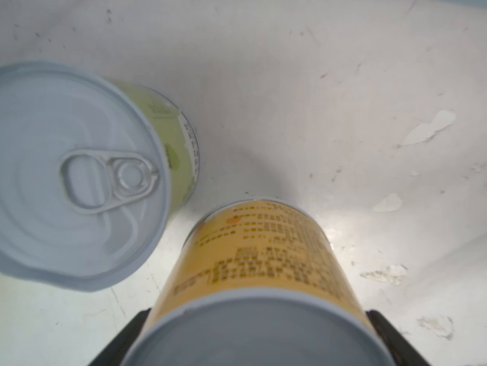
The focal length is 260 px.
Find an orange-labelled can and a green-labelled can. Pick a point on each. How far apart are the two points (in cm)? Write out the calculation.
Orange-labelled can: pixel (259, 256), depth ≈ 7.2 cm
Green-labelled can: pixel (52, 175), depth ≈ 8.7 cm
Offset across the image ≈ 7.3 cm
Depth offset = 8.7 - 7.2 = 1.5 cm
Total distance = sqrt(offset across the image^2 + depth offset^2) = sqrt(7.3^2 + 1.5^2) = 7.5 cm
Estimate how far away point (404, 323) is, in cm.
18.1
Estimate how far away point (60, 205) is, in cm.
8.9
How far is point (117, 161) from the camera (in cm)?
8.7
